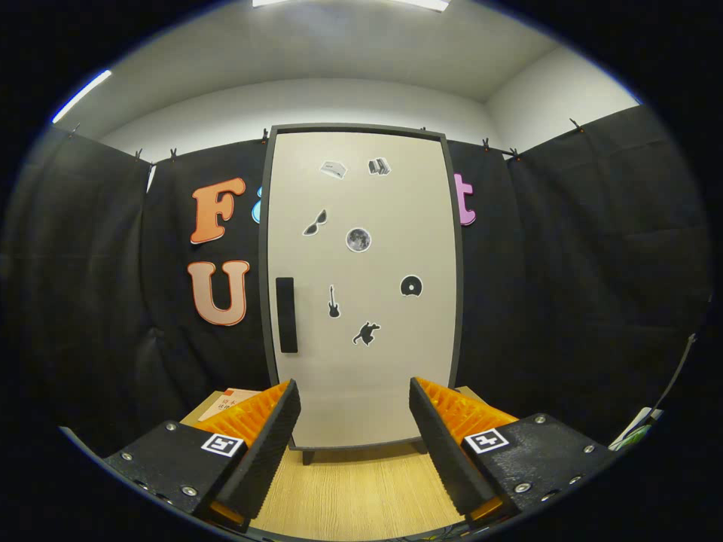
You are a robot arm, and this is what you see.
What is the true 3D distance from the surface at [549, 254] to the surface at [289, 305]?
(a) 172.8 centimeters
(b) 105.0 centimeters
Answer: b
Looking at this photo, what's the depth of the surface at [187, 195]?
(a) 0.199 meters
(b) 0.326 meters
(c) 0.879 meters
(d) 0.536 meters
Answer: c
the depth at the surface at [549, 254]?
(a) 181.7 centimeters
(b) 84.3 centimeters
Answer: b
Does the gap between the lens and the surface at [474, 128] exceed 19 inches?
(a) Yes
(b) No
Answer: a
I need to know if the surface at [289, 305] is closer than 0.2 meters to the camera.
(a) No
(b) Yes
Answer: a
